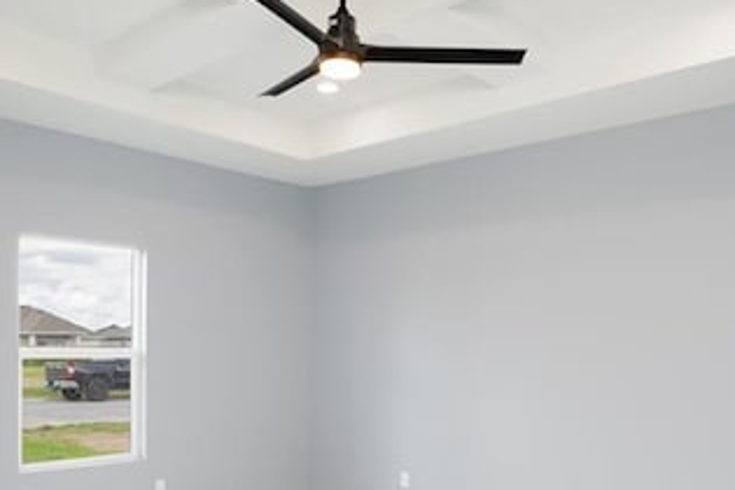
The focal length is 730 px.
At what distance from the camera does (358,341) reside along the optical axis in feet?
19.6

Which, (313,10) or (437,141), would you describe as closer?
(313,10)

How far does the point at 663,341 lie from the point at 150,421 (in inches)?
136

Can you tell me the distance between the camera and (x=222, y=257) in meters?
5.71

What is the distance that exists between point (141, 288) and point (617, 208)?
327cm

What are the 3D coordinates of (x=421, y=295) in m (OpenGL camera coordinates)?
(0.41, -0.40, -5.62)

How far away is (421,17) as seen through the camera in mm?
3538

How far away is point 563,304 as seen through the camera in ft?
15.9

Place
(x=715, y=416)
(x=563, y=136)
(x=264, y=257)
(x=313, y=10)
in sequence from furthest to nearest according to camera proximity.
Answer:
(x=264, y=257) > (x=563, y=136) > (x=715, y=416) > (x=313, y=10)

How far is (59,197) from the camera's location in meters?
4.78

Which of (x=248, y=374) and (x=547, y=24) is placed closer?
(x=547, y=24)

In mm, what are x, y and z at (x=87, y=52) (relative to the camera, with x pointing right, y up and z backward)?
(-1572, 1056, -4258)

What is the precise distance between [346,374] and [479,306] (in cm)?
138

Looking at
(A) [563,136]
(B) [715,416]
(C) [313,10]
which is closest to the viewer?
(C) [313,10]

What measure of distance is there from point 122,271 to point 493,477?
9.85 ft

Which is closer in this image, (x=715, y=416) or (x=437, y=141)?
(x=715, y=416)

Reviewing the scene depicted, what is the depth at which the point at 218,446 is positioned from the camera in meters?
5.46

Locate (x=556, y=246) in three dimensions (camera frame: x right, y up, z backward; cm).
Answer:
(126, -3, -494)

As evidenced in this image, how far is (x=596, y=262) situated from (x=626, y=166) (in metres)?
0.61

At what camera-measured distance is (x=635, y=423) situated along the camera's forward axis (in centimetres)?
443

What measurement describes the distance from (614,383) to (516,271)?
102 centimetres

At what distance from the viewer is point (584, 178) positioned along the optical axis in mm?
4858

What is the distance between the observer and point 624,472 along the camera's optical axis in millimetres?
4424
